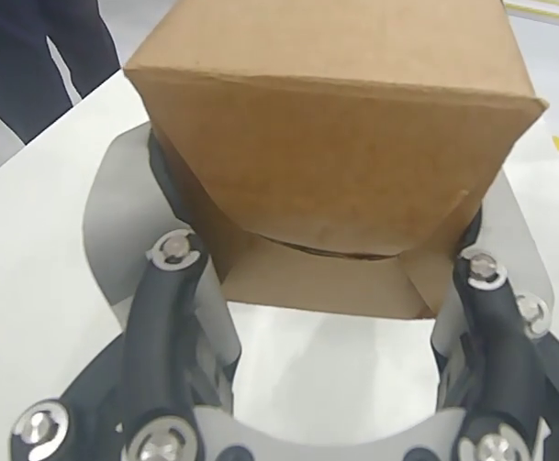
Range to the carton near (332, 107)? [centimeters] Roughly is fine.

7 centimeters

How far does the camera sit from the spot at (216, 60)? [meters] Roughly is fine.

0.07 meters

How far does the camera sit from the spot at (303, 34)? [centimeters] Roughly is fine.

8 centimeters

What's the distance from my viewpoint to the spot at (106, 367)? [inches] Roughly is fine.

3 inches

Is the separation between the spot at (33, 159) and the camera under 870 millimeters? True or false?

True

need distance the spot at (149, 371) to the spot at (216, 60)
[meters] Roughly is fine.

0.05 meters

